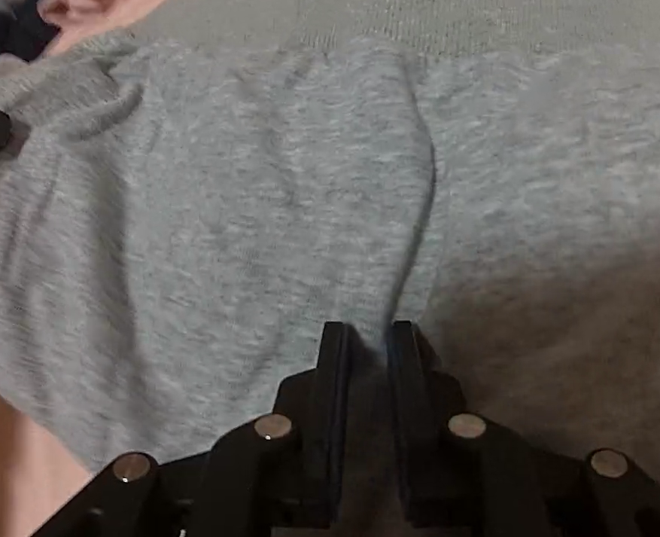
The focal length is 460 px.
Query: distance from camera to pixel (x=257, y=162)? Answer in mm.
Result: About 142 mm.
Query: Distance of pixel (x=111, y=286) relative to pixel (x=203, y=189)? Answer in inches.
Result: approx 1.8 in
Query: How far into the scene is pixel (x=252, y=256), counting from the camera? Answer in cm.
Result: 13.1 cm or so.
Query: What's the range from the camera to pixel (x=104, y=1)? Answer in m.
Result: It's 0.362 m away.
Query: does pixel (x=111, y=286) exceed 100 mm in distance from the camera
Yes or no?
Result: yes
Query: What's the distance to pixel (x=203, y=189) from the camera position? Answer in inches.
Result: It's 5.8 in away.
